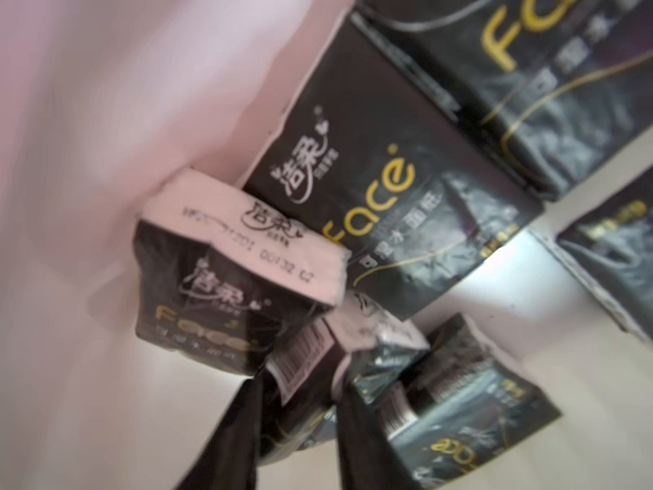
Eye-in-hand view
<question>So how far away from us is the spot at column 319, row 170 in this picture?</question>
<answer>2.5 inches</answer>
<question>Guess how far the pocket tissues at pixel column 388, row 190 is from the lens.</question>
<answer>2.6 inches</answer>
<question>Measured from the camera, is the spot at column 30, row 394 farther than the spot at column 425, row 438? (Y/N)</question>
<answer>N</answer>
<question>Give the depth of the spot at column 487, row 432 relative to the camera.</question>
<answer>4.0 inches</answer>
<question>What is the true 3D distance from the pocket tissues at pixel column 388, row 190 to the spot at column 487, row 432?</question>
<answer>3.6 inches</answer>
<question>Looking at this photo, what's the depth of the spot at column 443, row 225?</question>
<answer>2.6 inches</answer>
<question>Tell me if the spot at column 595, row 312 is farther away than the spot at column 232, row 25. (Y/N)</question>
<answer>Y</answer>
